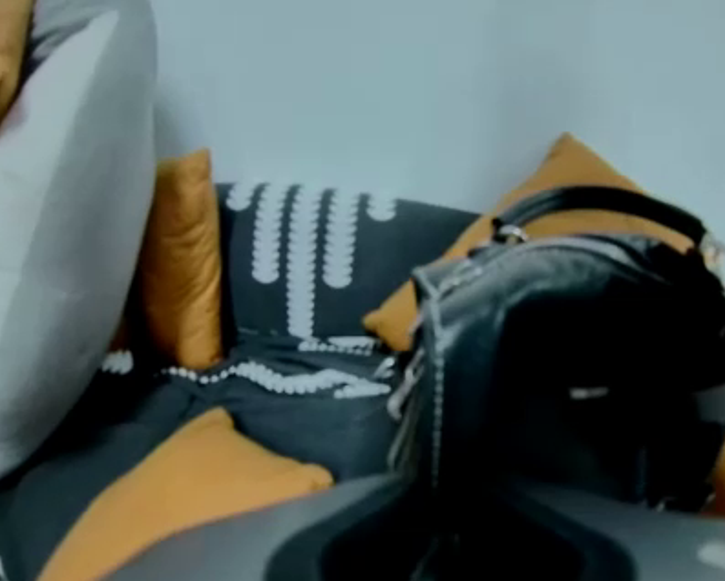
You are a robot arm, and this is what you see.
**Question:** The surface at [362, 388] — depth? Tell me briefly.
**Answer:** Maybe 41.9 cm.

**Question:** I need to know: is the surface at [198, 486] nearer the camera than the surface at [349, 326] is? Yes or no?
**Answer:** Yes.

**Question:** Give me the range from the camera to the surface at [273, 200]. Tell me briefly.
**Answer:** Somewhere near 50.9 cm.

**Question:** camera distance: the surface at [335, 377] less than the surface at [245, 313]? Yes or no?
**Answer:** Yes.

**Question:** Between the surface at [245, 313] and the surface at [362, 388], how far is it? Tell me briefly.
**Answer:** Best guess: 28.5 cm.

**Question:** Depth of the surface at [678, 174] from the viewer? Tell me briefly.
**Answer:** 36.6 cm from the camera.

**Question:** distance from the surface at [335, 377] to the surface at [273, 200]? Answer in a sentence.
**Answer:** That's roughly 32.9 cm.

